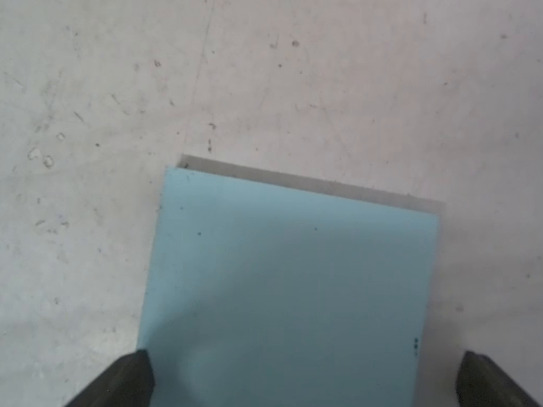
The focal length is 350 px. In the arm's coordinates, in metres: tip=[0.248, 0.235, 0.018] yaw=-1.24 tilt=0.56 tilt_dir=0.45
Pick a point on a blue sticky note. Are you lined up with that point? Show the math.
Blue sticky note: at (287, 289)
Spot straight below the gripper: (306, 370)
Error right in the picture ≈ -0.005 m
Error up in the picture ≈ 0.021 m
Picture right, in the arm's axes = (cos(yaw), sin(yaw)) = (cos(-1.24), sin(-1.24)) = (0.325, -0.946)
Picture up, in the arm's axes = (-sin(yaw), cos(yaw)) = (0.946, 0.325)
Move = error right × picture right + error up × picture up = -0.005 × (0.325, -0.946) + 0.021 × (0.946, 0.325) = (0.018, 0.012) m
Goal = tip + move = (0.248, 0.235) + (0.018, 0.012) = (0.266, 0.247) m
Distance to move = √(0.018² + 0.012²) = 0.022 m
Lined up (within 0.02 m)? 0.022 ≥ 0.02, so no
